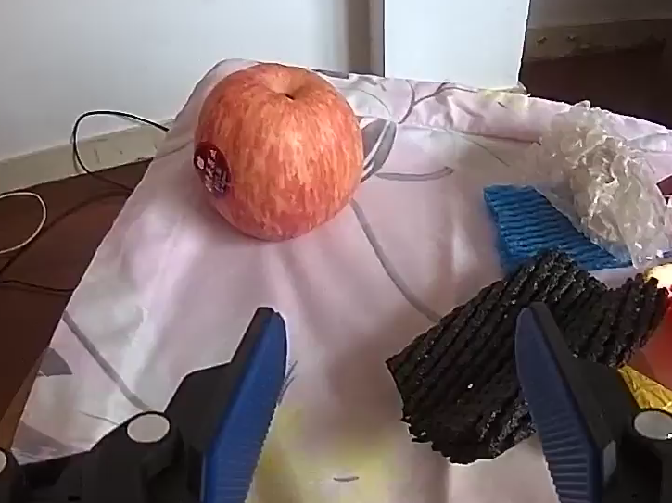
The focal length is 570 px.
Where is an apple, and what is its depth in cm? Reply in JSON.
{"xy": [280, 164], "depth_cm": 23.8}
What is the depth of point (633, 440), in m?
0.075
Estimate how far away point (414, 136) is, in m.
0.322
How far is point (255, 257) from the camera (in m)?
0.265
